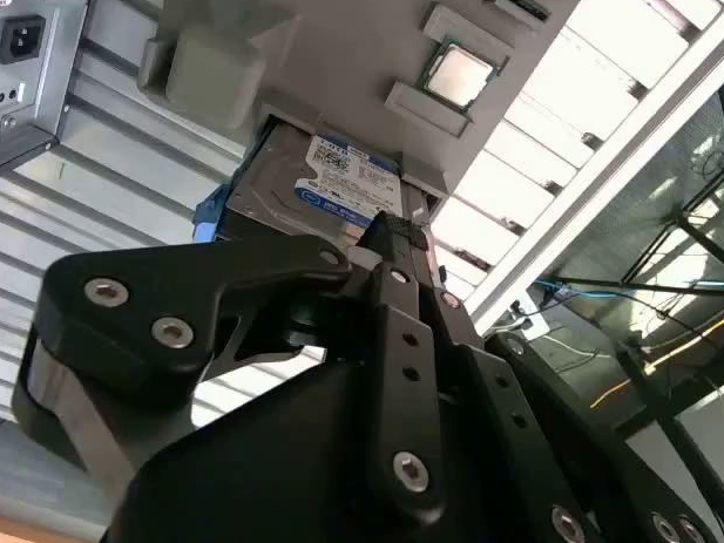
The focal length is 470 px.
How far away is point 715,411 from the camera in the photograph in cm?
139.0

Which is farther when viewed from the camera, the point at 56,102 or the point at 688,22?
the point at 56,102

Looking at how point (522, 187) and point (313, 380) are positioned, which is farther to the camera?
point (522, 187)

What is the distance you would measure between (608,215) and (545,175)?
1073 millimetres

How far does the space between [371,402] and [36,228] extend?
397mm

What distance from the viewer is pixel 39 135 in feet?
1.005

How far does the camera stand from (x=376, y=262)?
0.431 ft

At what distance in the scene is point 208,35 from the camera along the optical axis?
161 mm

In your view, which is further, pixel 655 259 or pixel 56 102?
pixel 655 259

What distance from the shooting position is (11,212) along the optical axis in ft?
1.185

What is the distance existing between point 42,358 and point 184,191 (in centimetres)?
29.7

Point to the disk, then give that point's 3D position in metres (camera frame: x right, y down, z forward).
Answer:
(323,180), at (-0.020, -0.047, 0.239)

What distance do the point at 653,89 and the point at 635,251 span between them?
3.852 ft

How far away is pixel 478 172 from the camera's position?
0.334 metres

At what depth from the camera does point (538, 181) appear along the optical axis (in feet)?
1.112

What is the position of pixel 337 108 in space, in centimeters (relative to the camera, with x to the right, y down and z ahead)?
(-1.6, -10.6, 30.2)

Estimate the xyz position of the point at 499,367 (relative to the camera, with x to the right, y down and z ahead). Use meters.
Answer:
(0.029, 0.021, 0.100)

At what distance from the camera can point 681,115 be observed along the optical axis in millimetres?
308
